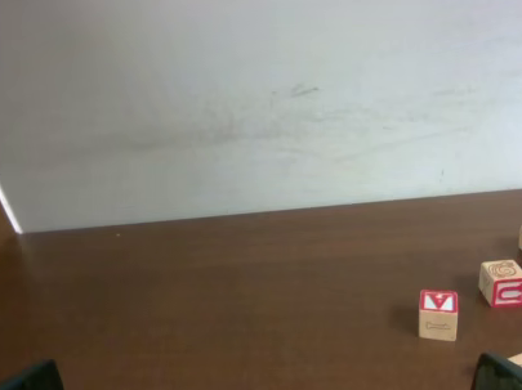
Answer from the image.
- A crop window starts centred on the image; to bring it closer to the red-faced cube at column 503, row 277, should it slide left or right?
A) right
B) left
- A) right
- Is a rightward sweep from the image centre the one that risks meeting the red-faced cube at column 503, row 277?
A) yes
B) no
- A) yes
